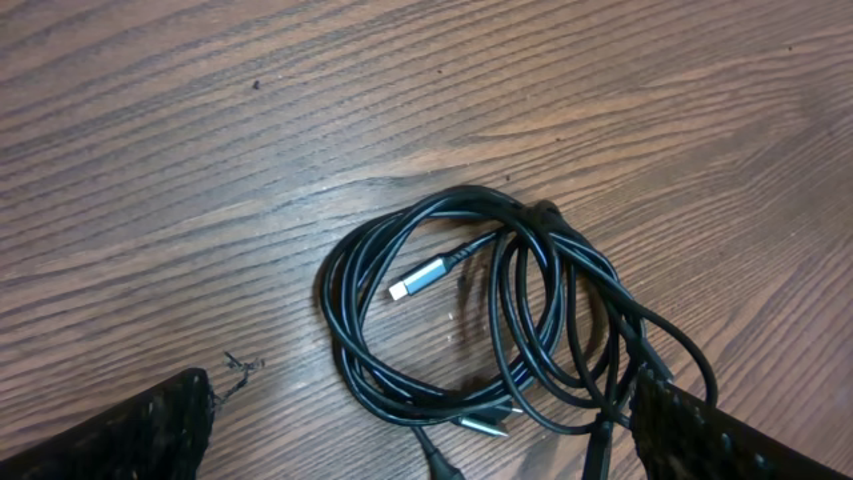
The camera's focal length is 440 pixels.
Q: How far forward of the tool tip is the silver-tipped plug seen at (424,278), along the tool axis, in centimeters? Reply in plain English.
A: For the fingertips to be even with the silver-tipped plug seen at (424,278), the arm must advance 10.0 cm.
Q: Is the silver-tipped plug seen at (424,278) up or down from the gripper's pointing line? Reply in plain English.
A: To aim directly at the silver-tipped plug seen at (424,278), the end effector must shift, in its own frame, down.
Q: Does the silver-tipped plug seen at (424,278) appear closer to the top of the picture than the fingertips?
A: Yes.
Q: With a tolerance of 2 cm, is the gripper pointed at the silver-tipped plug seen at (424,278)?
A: No.
